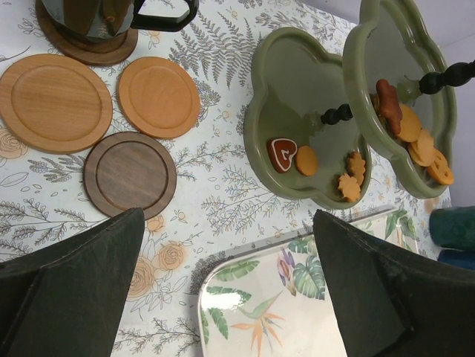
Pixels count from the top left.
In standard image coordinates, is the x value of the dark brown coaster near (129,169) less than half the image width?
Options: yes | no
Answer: yes
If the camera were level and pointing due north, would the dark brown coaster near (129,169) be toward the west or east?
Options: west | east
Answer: west
